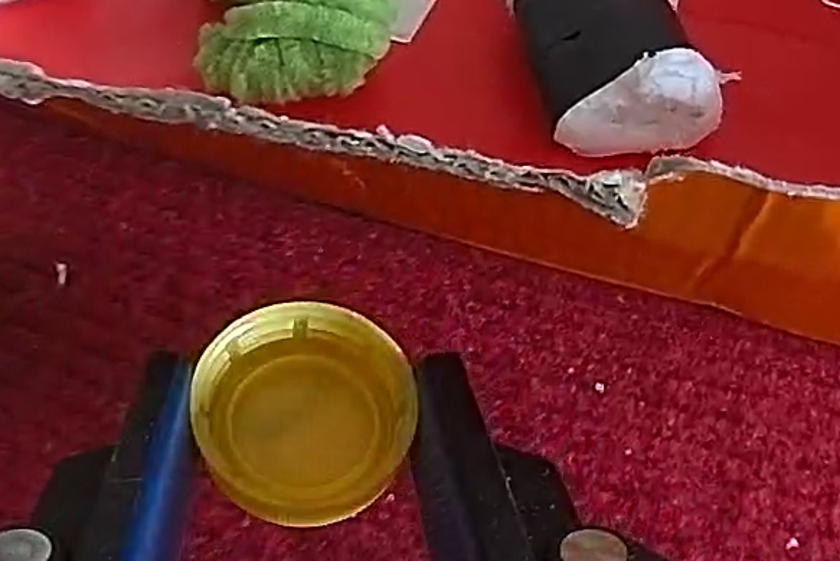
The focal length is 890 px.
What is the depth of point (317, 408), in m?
0.12
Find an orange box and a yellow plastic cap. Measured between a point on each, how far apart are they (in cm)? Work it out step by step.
Orange box: pixel (767, 245), depth ≈ 10.5 cm
Yellow plastic cap: pixel (306, 426), depth ≈ 11.5 cm
Difference in the image plane ≈ 6.5 cm
Depth difference = 11.5 - 10.5 = 1.0 cm
Total distance = √(difference in the image plane² + depth difference²) = √(6.5² + 1.0²) = 6.6 cm
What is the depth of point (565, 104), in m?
0.16
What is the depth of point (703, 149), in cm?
15.9
